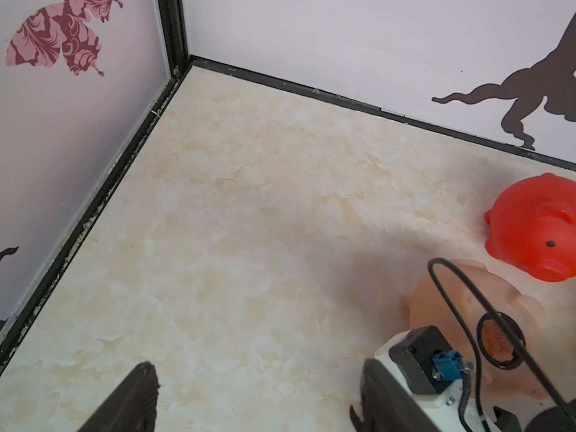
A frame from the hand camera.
**Question:** If you cut the picture in two and binned the half with the peach-pink piggy bank at (507, 374), which half, left or right, did you bin?
**Answer:** right

**Question:** Suppose the peach-pink piggy bank at (507, 374) stays put and the gripper edges right from the camera's view. Does the gap between them shrink?
**Answer:** yes

